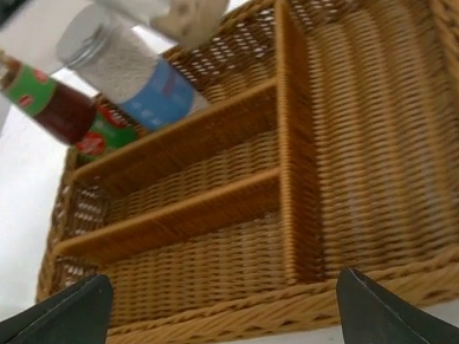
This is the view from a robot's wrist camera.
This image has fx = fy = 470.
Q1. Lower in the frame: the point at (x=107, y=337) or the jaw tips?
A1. The point at (x=107, y=337)

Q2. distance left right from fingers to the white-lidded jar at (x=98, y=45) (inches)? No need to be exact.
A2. Left: 4 in

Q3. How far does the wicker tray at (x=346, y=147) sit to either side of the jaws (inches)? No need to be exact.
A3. Right: 4 in

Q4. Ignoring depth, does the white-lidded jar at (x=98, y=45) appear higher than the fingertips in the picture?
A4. Yes

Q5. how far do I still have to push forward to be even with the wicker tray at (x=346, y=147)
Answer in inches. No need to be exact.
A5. 8 in

